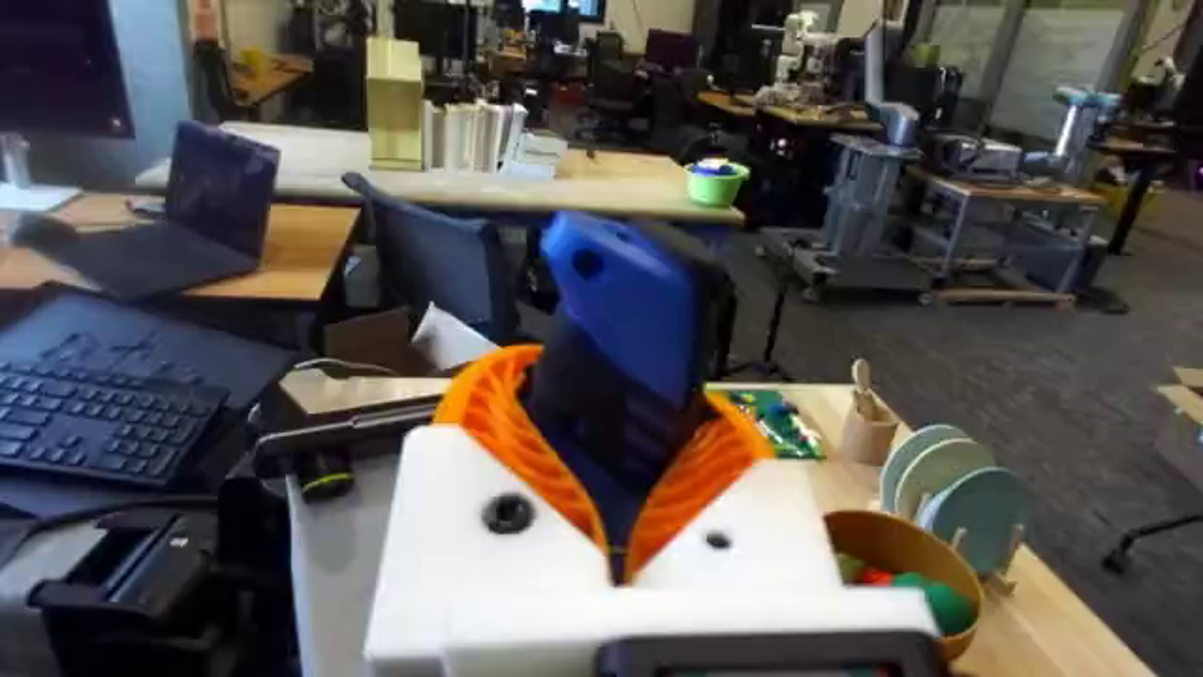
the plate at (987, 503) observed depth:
65 centimetres
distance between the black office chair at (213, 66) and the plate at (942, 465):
328 centimetres
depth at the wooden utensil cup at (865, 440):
84 centimetres
